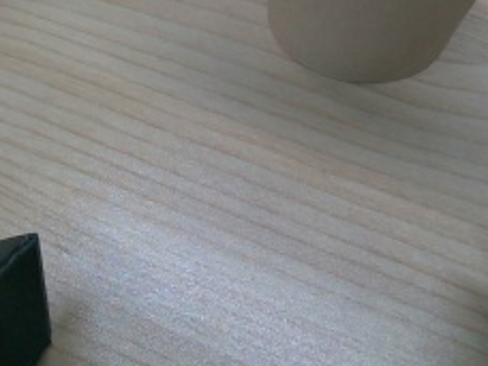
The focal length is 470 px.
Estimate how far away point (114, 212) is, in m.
0.111
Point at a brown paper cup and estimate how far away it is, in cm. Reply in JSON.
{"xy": [364, 18], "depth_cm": 10.7}
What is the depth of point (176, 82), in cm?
12.9
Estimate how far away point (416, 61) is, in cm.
12.2
